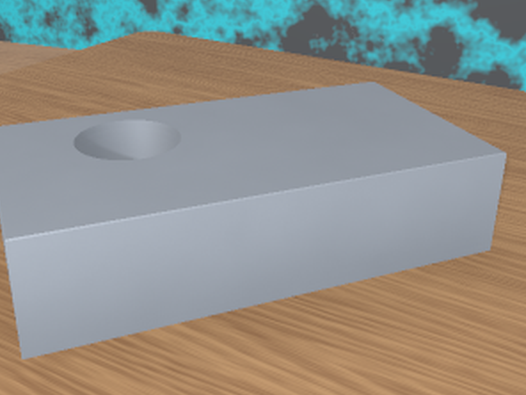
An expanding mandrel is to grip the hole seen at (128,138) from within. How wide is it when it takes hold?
about 1.6 inches
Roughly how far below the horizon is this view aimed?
about 27 degrees
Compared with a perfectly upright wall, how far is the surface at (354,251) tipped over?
about 0 degrees
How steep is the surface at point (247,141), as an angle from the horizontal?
about 0 degrees
